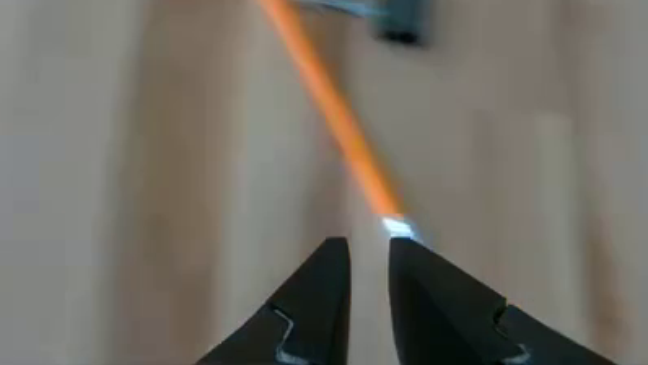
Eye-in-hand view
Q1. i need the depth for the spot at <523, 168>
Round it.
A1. 8 in

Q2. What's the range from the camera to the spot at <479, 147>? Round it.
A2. 8 in

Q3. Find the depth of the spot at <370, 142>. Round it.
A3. 8 in

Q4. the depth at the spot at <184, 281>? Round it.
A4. 7 in

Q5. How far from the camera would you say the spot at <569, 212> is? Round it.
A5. 8 in

